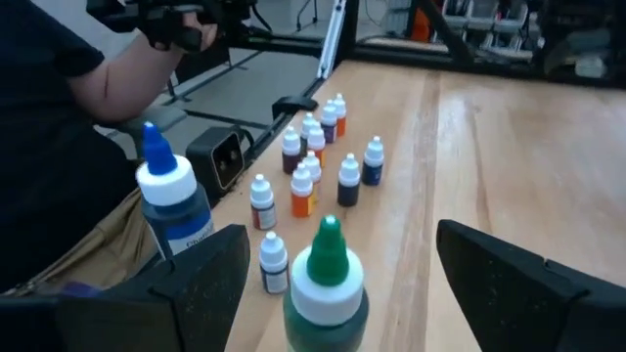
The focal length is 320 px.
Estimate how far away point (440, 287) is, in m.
0.22
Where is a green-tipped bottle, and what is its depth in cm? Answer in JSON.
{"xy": [325, 301], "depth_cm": 10.9}
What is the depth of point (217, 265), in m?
0.08
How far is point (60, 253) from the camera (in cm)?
47.4
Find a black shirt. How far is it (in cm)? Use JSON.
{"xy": [66, 167], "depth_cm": 48.5}
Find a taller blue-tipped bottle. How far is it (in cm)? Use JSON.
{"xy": [174, 203], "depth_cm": 16.4}
